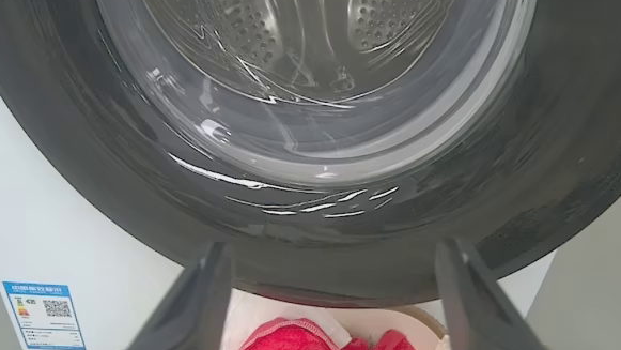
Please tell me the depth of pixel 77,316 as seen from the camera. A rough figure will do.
around 59 cm

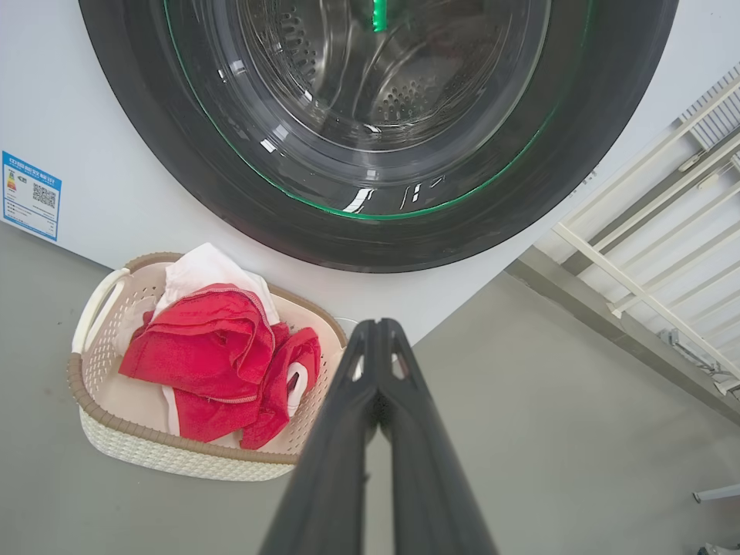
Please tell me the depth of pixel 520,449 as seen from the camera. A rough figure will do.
around 85 cm

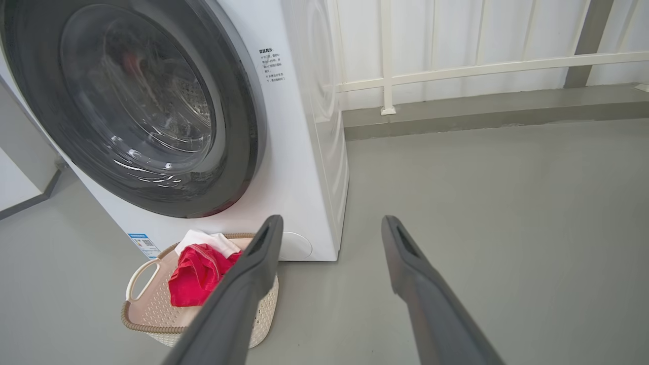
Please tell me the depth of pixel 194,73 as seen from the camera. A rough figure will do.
around 38 cm

